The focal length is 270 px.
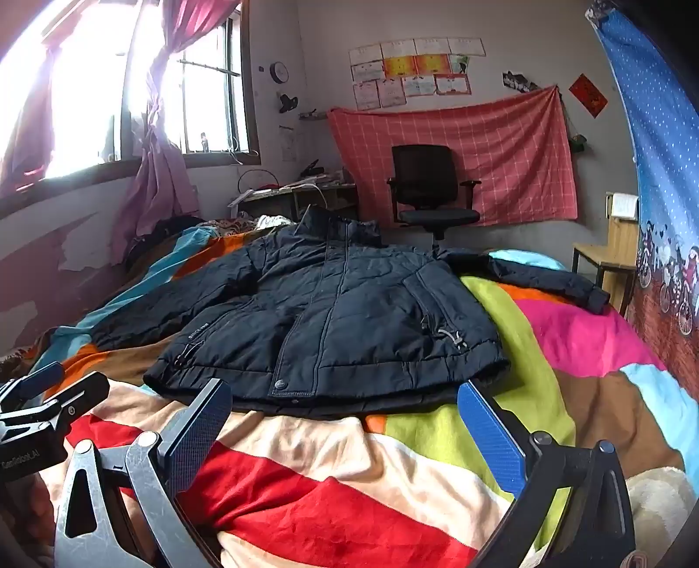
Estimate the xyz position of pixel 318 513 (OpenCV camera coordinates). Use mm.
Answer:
(-22, 167, 164)

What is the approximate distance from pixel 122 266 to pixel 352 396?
947 mm

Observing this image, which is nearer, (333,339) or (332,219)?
(333,339)

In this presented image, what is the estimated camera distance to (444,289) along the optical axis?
0.427m

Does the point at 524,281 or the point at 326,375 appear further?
the point at 524,281

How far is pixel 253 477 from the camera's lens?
0.195 m

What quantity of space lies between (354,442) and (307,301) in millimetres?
288

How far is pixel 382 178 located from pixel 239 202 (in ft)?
3.840

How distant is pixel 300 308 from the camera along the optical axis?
0.445m

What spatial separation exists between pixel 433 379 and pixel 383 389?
5.3 cm

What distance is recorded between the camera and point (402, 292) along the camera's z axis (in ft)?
1.435

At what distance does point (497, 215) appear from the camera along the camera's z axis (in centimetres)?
171.9

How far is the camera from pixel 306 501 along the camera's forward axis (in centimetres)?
17.4

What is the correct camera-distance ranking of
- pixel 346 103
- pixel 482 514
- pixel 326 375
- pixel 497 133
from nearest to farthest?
pixel 482 514, pixel 326 375, pixel 497 133, pixel 346 103

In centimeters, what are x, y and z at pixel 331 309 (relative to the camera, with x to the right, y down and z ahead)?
(-2.2, 1.1, 41.2)

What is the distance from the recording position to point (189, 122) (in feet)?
3.270

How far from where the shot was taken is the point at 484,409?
0.087 metres
